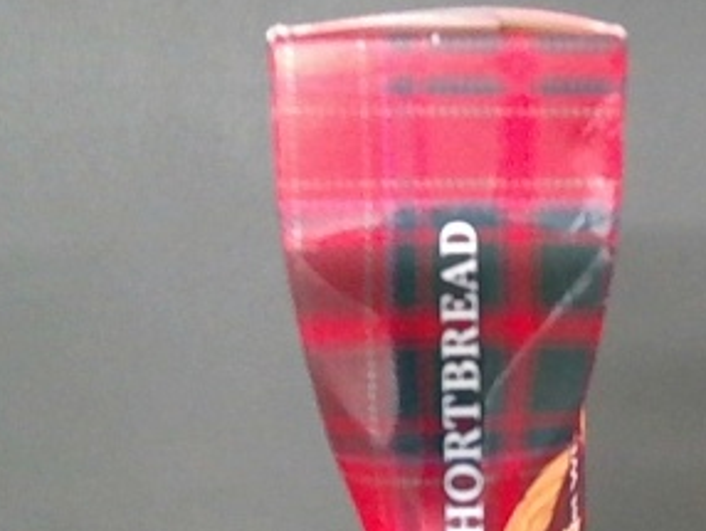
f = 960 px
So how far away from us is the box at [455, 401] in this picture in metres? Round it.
~0.11 meters
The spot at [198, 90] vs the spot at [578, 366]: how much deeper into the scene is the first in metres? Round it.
~0.33 meters
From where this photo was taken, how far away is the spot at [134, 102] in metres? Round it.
~0.45 meters
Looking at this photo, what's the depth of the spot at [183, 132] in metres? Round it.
~0.45 meters
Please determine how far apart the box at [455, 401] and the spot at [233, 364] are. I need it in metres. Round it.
~0.35 meters
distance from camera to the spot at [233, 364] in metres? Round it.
~0.46 meters
